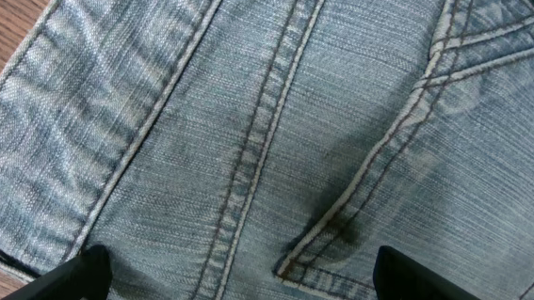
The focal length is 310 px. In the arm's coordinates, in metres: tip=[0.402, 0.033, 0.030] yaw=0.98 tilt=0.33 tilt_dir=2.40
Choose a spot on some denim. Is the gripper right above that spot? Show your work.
Denim: at (242, 131)
Where the gripper would land: (238, 224)
Offset right in the picture ≈ 0.001 m
Offset up in the picture ≈ 0.039 m
Picture right, in the arm's axes = (cos(yaw), sin(yaw)) = (cos(0.98), sin(0.98)) = (0.557, 0.830)
Picture up, in the arm's axes = (-sin(yaw), cos(yaw)) = (-0.830, 0.557)
Move = offset right × picture right + offset up × picture up = 0.001 × (0.557, 0.830) + 0.039 × (-0.830, 0.557) = (-0.032, 0.023) m
Target = tip + move = (0.402, 0.033) + (-0.032, 0.023) = (0.370, 0.056) m
Distance to move = √((-0.032)² + 0.023²) = 0.039 m
Lined up (within 0.02 m)? 0.039 ≥ 0.02, so no
